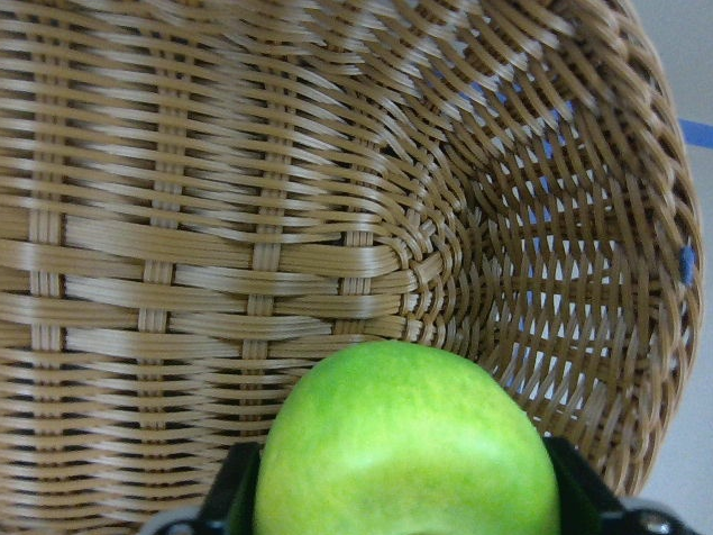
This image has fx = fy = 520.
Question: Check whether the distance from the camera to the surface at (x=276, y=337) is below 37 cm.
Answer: Yes.

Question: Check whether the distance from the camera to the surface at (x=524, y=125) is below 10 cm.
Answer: No.

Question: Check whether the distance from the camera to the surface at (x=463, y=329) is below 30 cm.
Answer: Yes.

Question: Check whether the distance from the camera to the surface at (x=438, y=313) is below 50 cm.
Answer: Yes.

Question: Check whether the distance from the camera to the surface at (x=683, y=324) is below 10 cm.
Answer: No.

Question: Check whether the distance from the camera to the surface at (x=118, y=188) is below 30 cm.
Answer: Yes.

